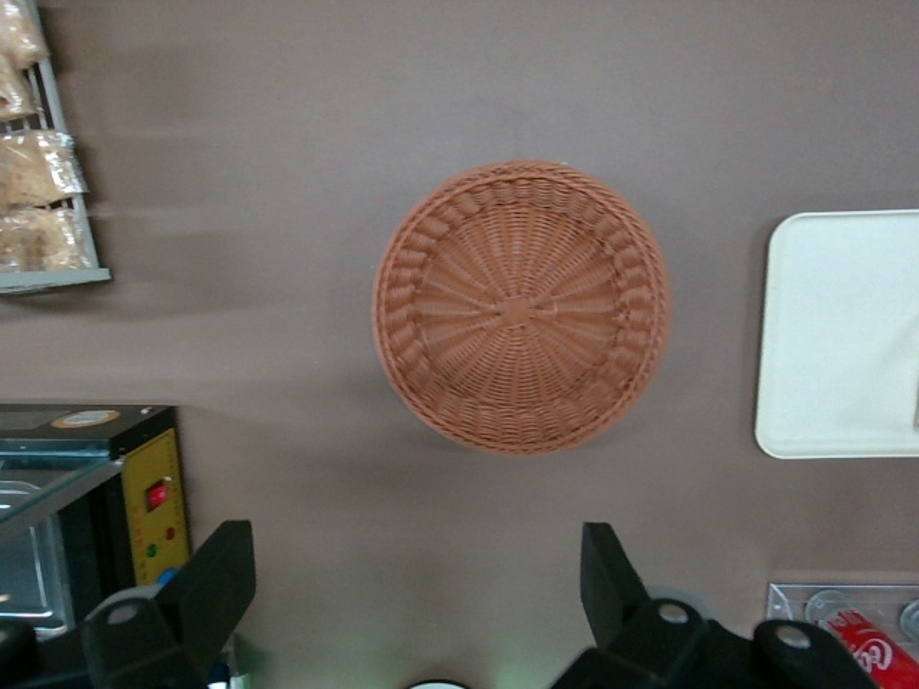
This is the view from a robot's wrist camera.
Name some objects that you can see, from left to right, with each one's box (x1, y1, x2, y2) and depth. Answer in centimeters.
- plastic-wrapped bread: [0, 131, 86, 207], 55.8 cm
- black and yellow oven: [0, 403, 190, 636], 52.9 cm
- gray metal rack: [0, 0, 111, 294], 56.1 cm
- plastic-wrapped bread: [3, 208, 92, 270], 57.3 cm
- brown wicker basket: [373, 161, 669, 455], 59.0 cm
- white rectangular tray: [755, 210, 919, 459], 59.9 cm
- red Coca-Cola bottle: [806, 590, 919, 689], 57.3 cm

